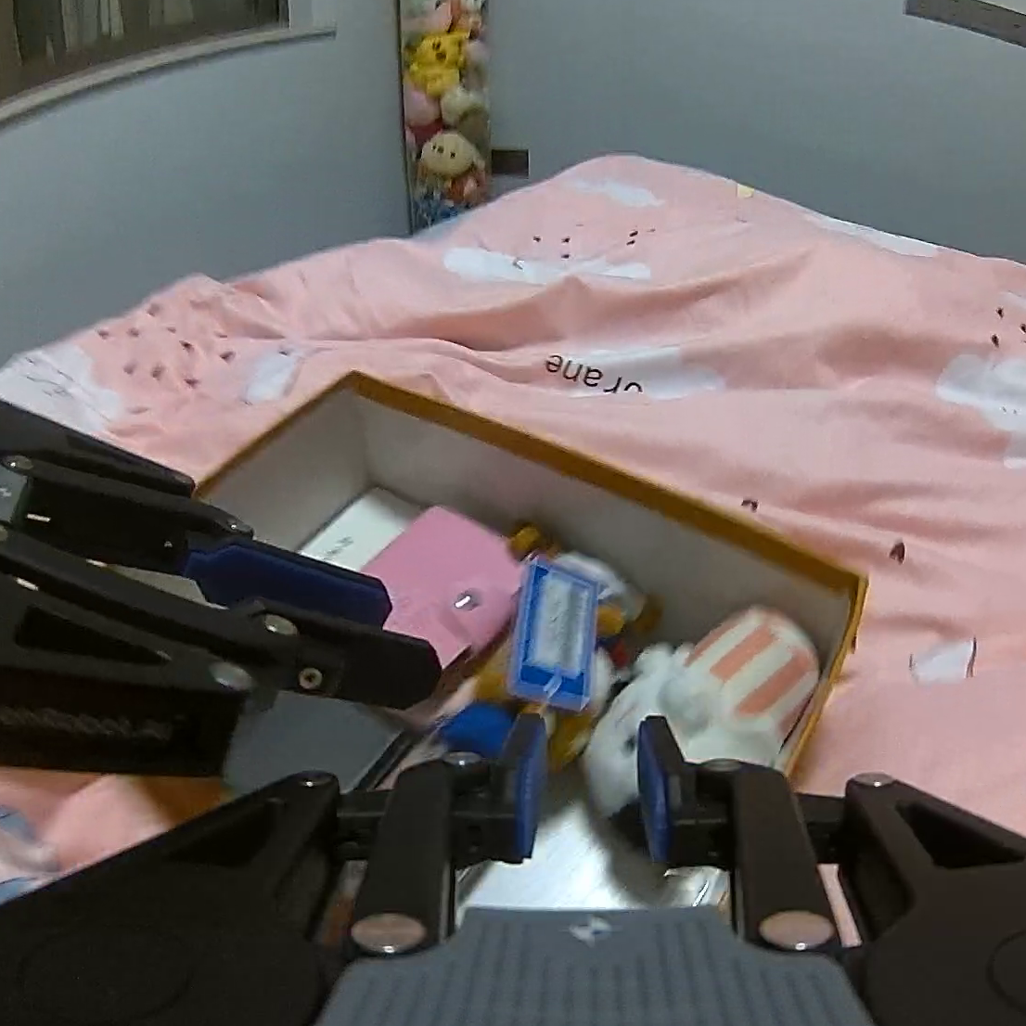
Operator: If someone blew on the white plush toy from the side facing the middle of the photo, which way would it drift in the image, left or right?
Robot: Right
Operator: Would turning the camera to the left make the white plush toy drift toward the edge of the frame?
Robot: Yes
